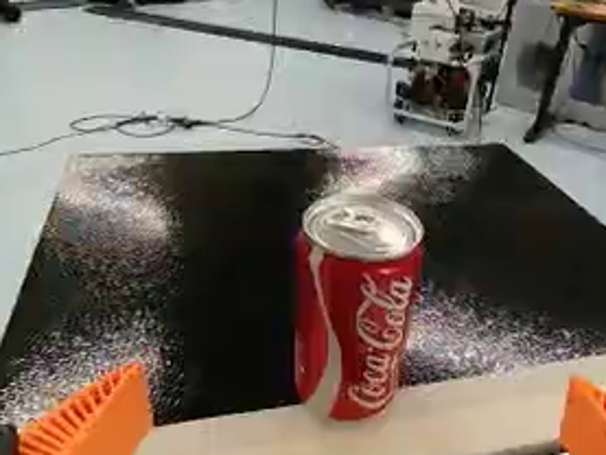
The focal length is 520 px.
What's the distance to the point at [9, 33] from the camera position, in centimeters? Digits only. 402.7
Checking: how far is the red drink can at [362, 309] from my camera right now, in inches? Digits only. 8.9
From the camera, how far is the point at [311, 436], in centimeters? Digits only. 25.9
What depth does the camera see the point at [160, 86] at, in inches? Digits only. 126.5
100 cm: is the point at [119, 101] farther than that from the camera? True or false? true
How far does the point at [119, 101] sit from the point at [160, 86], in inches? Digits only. 12.7
